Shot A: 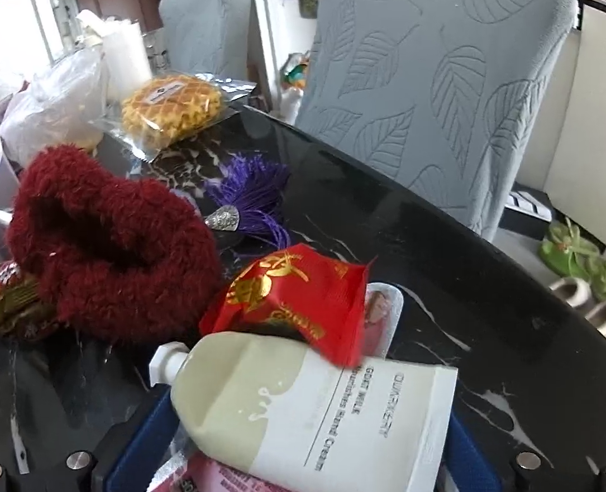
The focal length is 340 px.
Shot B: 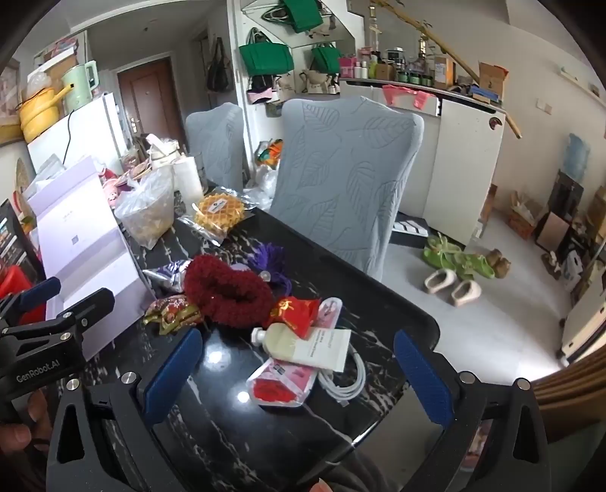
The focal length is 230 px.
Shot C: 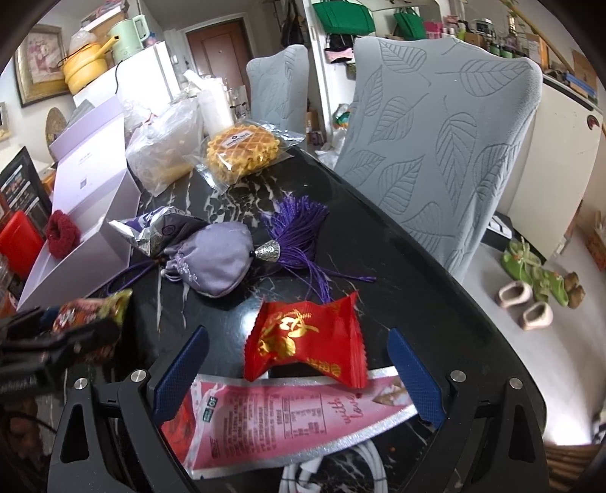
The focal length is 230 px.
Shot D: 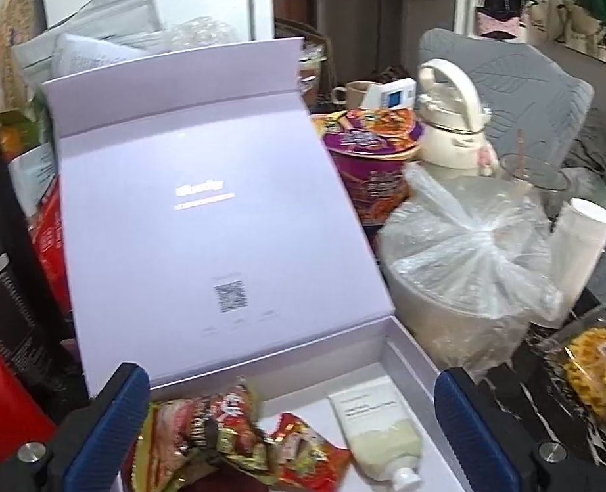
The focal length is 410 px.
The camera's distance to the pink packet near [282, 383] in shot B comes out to 208 millimeters.
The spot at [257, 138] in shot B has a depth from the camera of 2012 millimeters.
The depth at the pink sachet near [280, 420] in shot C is 94 millimeters.
